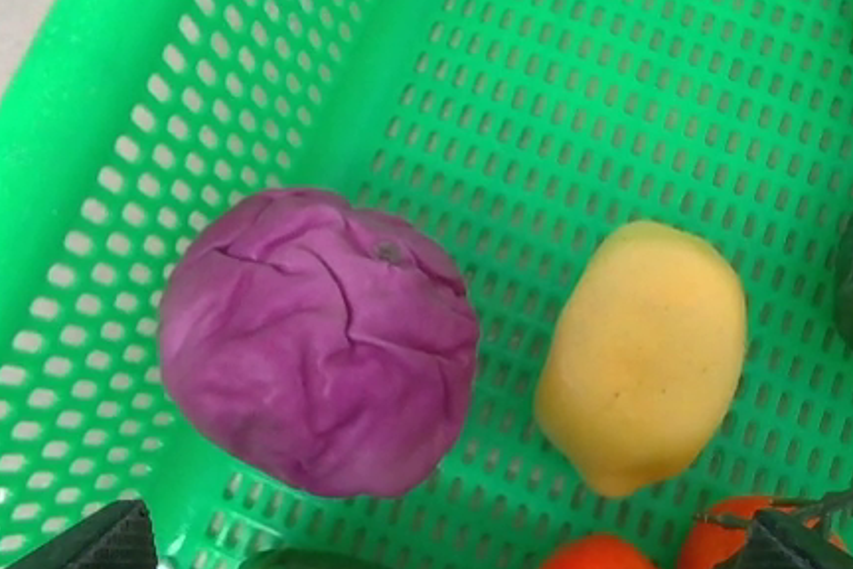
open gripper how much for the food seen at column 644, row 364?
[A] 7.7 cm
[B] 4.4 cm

B

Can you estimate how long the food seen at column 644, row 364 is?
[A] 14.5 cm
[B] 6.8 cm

B

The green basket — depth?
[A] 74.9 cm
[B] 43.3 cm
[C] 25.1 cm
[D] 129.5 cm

C

